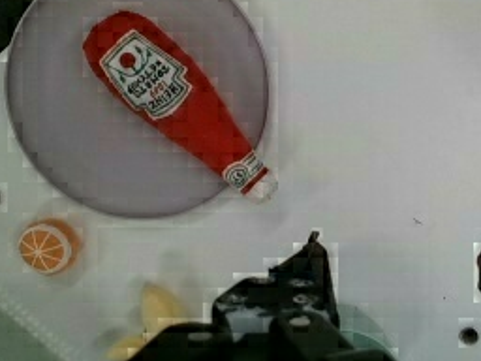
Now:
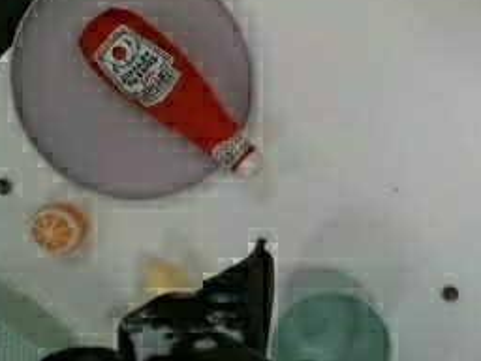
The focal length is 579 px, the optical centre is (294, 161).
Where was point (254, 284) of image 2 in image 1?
on the gripper
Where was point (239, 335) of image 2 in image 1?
on the gripper
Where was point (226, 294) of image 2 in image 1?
on the gripper
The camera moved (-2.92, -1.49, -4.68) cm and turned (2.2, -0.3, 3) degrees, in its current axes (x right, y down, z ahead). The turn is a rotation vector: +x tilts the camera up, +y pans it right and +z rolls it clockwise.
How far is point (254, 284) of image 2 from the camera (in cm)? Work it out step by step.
In image 1: it moves with the camera, so can't triangulate
Estimated depth ≈ 13.0 cm
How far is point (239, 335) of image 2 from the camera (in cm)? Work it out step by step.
In image 1: it moves with the camera, so can't triangulate
Estimated depth ≈ 10.8 cm
